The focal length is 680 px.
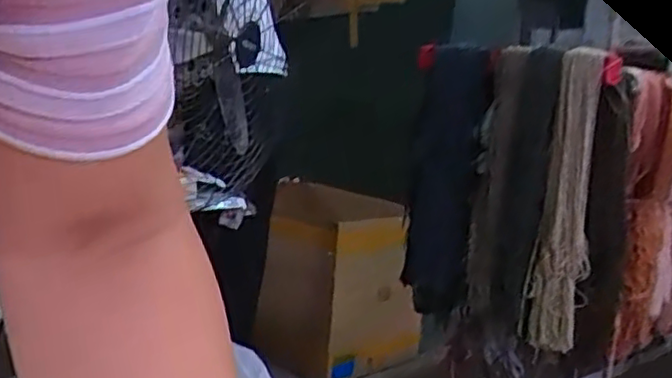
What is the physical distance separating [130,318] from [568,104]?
101.2 cm

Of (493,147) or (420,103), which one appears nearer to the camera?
(493,147)

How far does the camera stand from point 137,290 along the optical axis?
30.9 cm

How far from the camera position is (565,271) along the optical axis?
1140mm

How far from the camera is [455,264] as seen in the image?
139.9 cm

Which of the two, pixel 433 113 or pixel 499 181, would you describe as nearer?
pixel 499 181

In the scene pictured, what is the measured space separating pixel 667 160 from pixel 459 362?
577 millimetres

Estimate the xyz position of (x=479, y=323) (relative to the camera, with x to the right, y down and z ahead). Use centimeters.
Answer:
(28.7, 26.9, 135.1)

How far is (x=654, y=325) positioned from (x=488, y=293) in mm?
311

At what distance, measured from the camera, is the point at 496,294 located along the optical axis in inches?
50.83

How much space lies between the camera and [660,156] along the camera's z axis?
1323 mm

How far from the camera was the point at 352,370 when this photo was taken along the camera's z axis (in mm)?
2014

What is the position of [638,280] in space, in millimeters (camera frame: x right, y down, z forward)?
(568, 172, 1270)

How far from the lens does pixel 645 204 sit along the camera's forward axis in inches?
52.64

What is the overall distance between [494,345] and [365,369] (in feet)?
2.548

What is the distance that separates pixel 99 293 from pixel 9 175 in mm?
66

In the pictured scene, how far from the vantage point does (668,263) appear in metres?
1.262

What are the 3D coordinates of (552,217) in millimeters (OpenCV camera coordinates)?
(375, 49, 1171)

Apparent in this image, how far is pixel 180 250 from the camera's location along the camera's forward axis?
32.3 cm

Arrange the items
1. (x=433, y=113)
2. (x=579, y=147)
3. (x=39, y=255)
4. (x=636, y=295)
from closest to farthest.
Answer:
(x=39, y=255) < (x=579, y=147) < (x=636, y=295) < (x=433, y=113)

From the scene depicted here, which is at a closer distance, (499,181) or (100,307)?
(100,307)

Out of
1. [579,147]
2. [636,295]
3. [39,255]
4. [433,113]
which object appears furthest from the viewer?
[433,113]

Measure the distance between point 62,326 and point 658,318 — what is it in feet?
3.934
